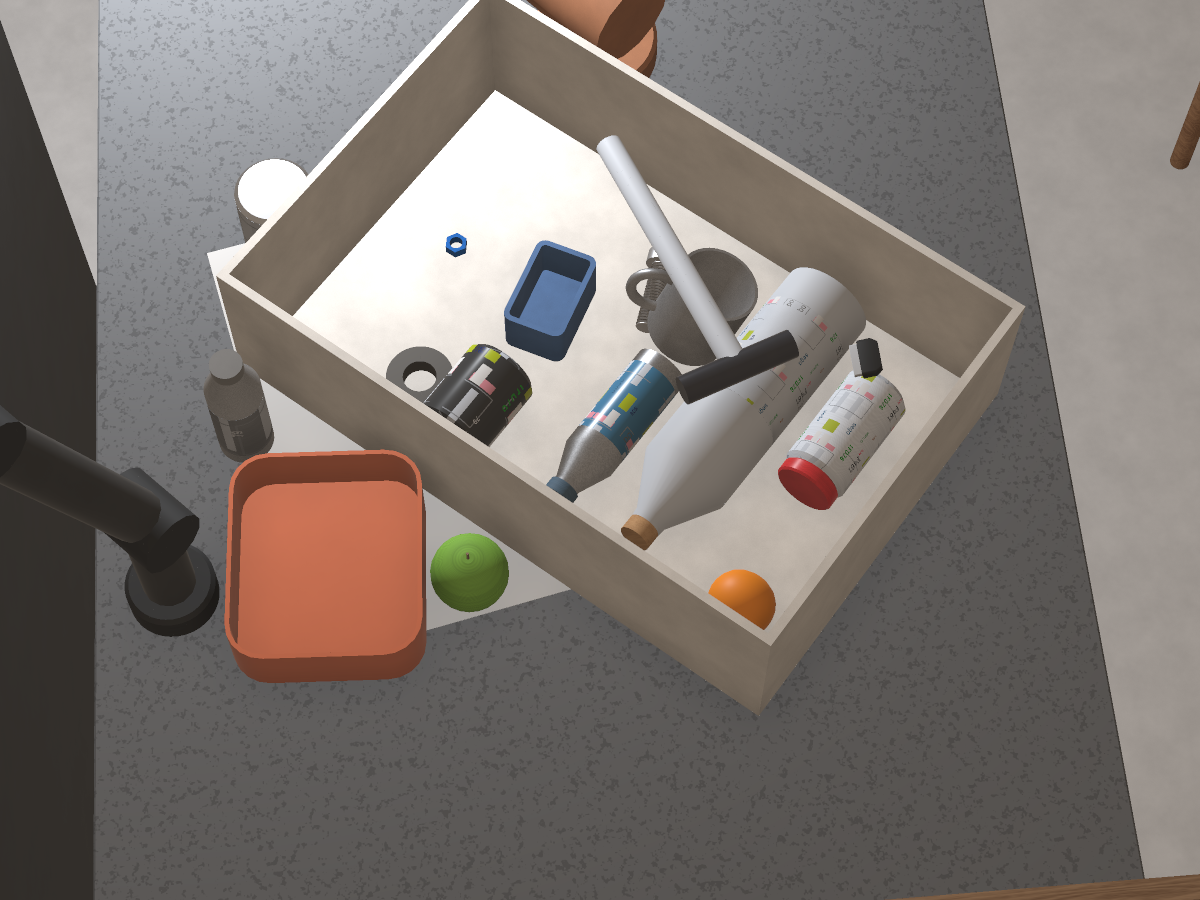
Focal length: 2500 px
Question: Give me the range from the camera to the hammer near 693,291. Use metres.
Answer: About 2.26 m

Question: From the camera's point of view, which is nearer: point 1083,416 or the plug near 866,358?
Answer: The plug near 866,358

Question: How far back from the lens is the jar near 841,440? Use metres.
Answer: About 2.27 m

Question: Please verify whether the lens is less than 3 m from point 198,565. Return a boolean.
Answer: True

